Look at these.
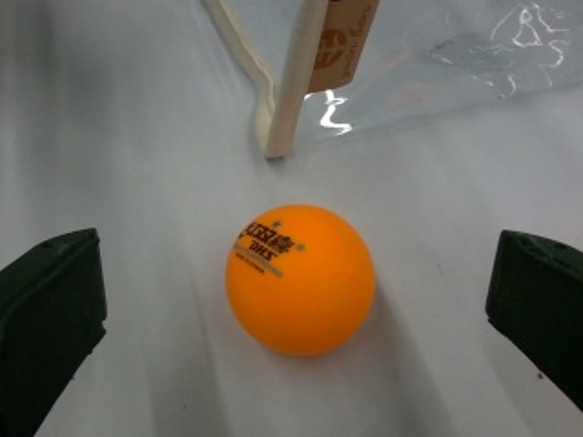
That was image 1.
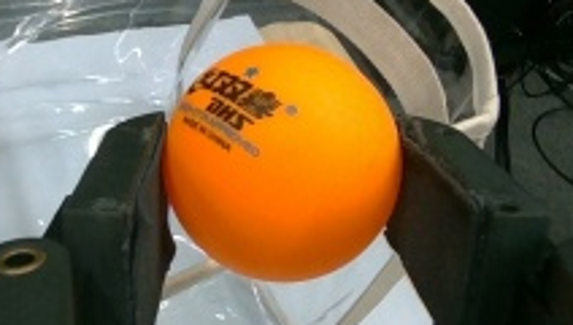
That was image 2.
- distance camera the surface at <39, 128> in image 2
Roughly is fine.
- 38 cm
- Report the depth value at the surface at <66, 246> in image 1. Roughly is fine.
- 7 cm
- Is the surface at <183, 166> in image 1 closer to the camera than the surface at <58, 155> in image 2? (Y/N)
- Y
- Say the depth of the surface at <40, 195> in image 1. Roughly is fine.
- 14 cm
